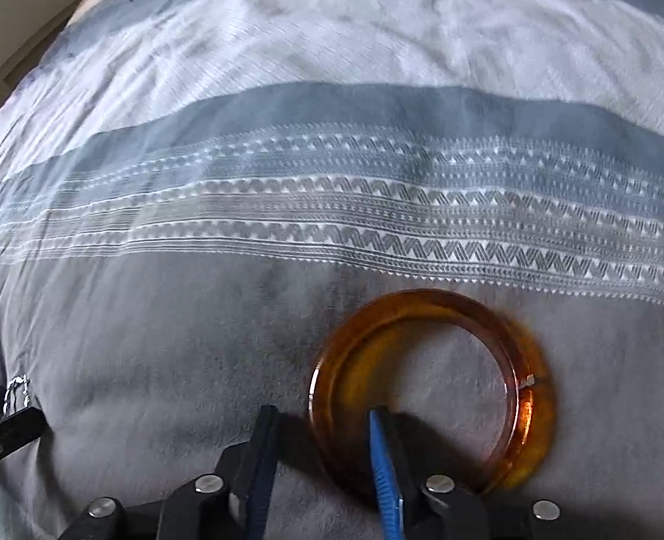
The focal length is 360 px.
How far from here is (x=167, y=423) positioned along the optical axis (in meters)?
0.12

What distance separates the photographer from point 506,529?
5.6 centimetres

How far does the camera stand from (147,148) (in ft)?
0.64

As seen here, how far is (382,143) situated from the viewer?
153 millimetres

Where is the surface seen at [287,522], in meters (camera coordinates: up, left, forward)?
(-0.081, 0.014, 0.093)

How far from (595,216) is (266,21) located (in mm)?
284

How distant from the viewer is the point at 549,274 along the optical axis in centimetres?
11.2

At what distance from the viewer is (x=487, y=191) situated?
13.2 cm

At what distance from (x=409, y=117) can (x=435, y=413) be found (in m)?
0.13

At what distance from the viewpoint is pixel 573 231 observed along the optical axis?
116 millimetres

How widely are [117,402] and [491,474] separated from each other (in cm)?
14.5

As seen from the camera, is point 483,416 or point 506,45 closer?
point 483,416

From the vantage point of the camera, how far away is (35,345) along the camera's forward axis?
0.485 ft

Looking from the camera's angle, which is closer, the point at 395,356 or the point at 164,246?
the point at 395,356

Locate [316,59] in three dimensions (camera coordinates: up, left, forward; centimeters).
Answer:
(13.5, 0.9, 20.0)

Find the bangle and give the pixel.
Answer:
[432,387]

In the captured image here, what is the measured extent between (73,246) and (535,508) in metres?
0.24

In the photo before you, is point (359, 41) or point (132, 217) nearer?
point (132, 217)
